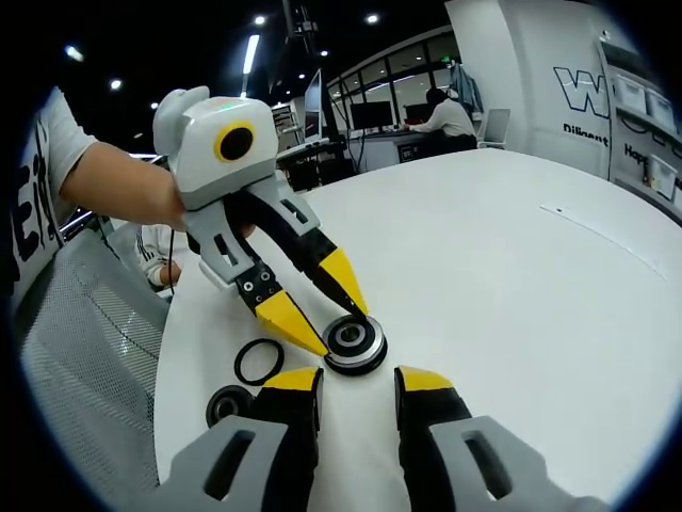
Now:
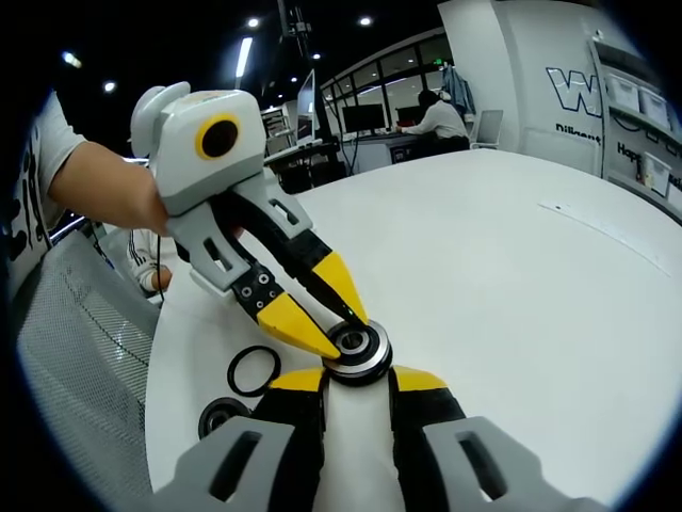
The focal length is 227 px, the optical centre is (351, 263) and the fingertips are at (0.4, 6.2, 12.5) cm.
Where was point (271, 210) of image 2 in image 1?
[282, 209]
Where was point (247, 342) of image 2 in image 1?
[254, 335]
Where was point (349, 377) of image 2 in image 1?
[346, 367]
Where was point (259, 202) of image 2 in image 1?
[271, 201]
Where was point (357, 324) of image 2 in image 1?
[359, 317]
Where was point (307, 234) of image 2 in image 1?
[315, 232]
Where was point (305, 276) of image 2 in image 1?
[312, 270]
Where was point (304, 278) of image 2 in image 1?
[311, 272]
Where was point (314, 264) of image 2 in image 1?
[321, 259]
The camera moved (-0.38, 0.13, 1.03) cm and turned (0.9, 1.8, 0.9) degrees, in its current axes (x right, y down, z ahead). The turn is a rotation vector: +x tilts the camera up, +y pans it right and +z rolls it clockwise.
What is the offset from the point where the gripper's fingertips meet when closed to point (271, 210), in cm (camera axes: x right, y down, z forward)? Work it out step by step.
Same point in image 1: (282, 209)
Lens distortion: small
Without the rotation = (282, 209) rotated by (-0.9, -1.8, -0.9) degrees = (274, 213)
Parallax in x = 274 - 271 = 3 px, too small to triangulate
Depth ≈ 13.8 cm
Right of the camera ≈ -5.2 cm
Down from the camera ≈ -3.4 cm
Offset = (right, down, depth) - fingertips = (-5.2, -3.4, 13.8) - (0.4, 6.2, 12.5) = (-5.6, -9.6, 1.3) cm
Between the fingers? no
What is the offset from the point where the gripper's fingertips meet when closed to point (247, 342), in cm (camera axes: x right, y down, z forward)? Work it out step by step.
Same point in image 1: (254, 335)
Lens distortion: too large to triangulate
Depth ≈ 16.2 cm
Right of the camera ≈ -8.4 cm
Down from the camera ≈ 6.4 cm
Offset = (right, down, depth) - fingertips = (-8.4, 6.4, 16.2) - (0.4, 6.2, 12.5) = (-8.8, 0.2, 3.7) cm
Between the fingers? no
